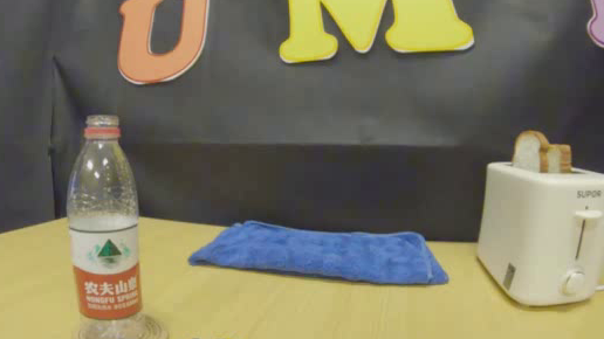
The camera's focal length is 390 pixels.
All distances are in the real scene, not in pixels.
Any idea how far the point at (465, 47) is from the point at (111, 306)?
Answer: about 63.2 cm
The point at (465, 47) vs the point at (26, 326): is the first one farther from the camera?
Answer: yes
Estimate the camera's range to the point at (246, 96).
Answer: about 72.0 cm
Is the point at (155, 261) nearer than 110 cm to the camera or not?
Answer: yes
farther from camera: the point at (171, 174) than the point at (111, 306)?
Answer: yes
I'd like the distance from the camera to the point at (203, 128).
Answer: about 75.2 cm
